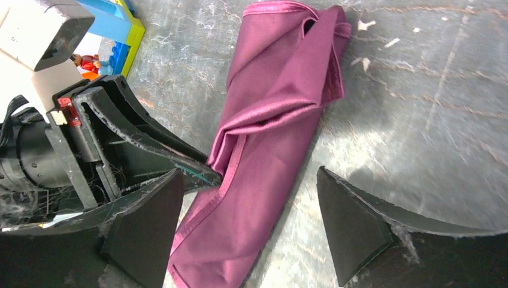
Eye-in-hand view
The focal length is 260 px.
remaining TCP advance to the blue-and-yellow block at (117,26) - 0.273 m
the cloth at (283,84) z-depth - 0.150 m
the cloth at (283,84) left-right relation to gripper - Right
the blue-and-yellow block at (117,26) sideways distance from gripper - 0.188 m left
